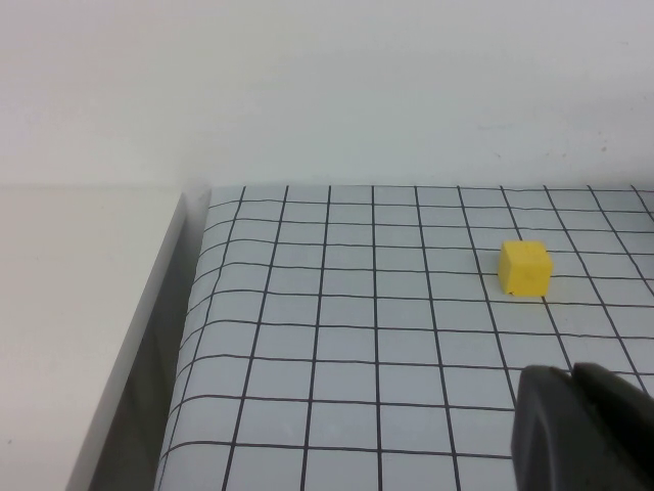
Input: What's nearer the camera in this picture, the spot at pixel (571, 23) or the spot at pixel (339, 456)?
Output: The spot at pixel (339, 456).
Input: What's nearer the camera in this picture, the spot at pixel (410, 55) or the spot at pixel (626, 342)?
Output: The spot at pixel (626, 342).
Input: What's nearer the camera in this picture, the spot at pixel (619, 46) or the spot at pixel (44, 463)?
Output: The spot at pixel (44, 463).
